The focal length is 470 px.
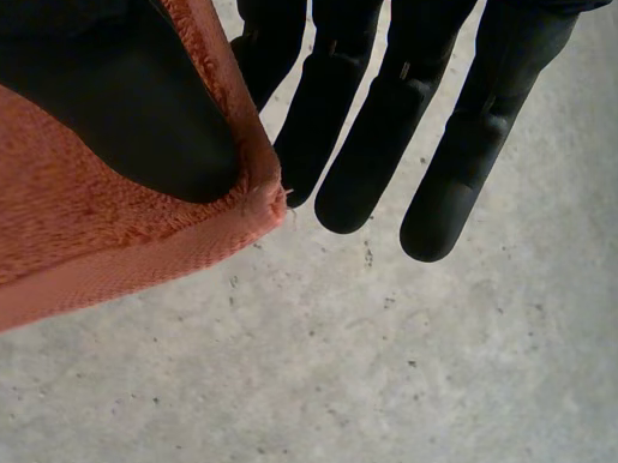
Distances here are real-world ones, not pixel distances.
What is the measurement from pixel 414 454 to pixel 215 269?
0.408m

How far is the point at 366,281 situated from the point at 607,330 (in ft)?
1.944

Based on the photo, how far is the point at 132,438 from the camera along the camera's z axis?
503mm

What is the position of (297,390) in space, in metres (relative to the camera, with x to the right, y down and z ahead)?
(-0.016, 0.207, 0.608)

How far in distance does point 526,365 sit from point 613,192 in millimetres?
440

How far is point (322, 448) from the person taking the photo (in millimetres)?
618

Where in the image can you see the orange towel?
[34, 216]

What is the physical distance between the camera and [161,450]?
1.693ft

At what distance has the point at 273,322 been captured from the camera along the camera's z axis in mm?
601

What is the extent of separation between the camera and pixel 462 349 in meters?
0.759

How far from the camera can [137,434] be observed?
1.658ft

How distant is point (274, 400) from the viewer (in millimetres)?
590

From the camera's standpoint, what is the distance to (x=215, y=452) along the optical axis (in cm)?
54.6

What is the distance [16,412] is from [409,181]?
1.935ft

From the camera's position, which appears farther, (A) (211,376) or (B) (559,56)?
(B) (559,56)

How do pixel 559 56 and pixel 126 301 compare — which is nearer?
pixel 126 301

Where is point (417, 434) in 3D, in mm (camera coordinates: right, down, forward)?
(159, 301, 697)

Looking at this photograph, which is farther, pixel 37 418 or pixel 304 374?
pixel 304 374
